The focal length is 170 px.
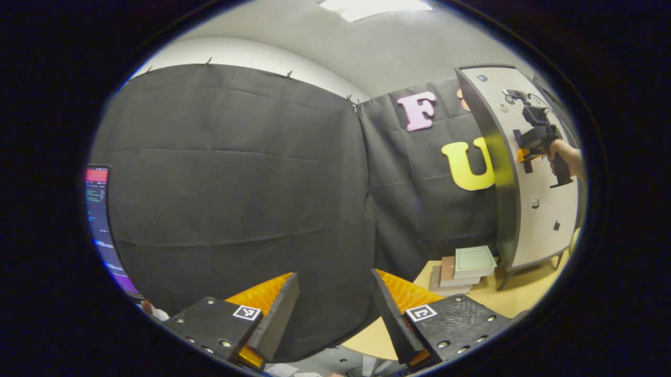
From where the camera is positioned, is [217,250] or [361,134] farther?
[361,134]

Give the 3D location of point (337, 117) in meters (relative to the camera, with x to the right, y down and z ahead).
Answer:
(0.017, -0.583, 1.050)

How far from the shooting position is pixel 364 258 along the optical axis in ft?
3.072

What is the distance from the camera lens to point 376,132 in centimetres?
109.1

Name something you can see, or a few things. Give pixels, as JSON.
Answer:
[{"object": "grey ceiling", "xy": [398, 47]}, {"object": "lit monitor", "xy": [99, 220]}, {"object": "ceiling light", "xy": [374, 6]}, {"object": "light wooden table", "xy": [513, 298]}, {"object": "pale wall", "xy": [251, 52]}]

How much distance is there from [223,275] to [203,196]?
34.6cm

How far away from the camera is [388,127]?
3.390 feet

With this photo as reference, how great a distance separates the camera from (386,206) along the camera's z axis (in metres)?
1.006

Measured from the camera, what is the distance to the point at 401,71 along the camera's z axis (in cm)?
166.1

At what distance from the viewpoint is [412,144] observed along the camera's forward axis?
923mm

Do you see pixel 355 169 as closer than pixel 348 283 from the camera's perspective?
No

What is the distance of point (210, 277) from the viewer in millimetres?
419

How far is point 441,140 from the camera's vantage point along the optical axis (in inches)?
31.52

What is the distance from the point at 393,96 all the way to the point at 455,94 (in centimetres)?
48.2

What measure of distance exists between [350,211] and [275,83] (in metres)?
0.976

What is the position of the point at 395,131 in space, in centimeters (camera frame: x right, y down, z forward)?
(40.5, -45.7, 100.1)

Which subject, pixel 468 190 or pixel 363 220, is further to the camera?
pixel 363 220

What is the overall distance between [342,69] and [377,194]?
2.059m
